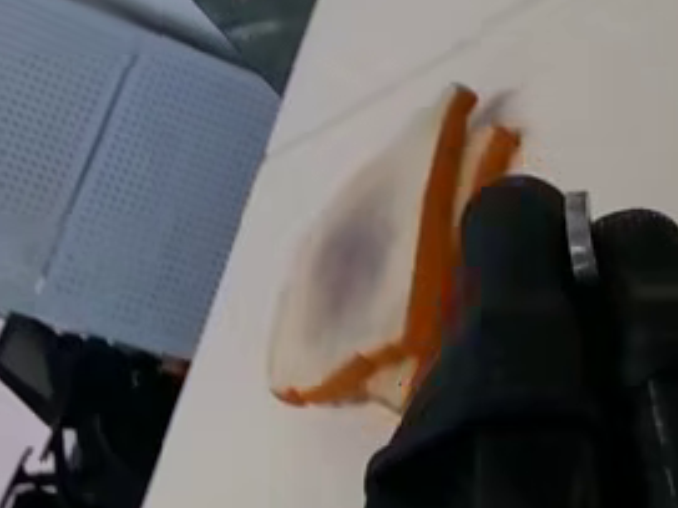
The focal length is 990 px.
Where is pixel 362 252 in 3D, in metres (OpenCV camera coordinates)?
(0.010, -0.001, 0.385)

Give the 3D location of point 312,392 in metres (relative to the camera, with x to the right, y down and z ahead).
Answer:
(-0.009, 0.053, 0.390)

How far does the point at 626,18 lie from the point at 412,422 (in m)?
0.268

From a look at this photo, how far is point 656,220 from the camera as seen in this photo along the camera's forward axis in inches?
3.64

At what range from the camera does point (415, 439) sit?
0.067 metres

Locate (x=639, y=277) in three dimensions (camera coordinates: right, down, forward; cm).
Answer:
(2.6, 0.2, 8.2)

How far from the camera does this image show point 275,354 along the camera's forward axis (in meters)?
0.441

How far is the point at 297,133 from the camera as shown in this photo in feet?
2.183

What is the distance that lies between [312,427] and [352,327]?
3.52 inches

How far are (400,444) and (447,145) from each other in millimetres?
299

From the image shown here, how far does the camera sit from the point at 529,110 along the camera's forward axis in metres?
0.349

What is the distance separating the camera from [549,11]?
36.2cm

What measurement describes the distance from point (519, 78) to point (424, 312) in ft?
0.337

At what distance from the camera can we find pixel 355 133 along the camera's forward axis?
542 millimetres

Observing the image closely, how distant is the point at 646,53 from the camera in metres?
0.288

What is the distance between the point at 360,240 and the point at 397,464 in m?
0.326

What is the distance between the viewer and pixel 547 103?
0.337 meters
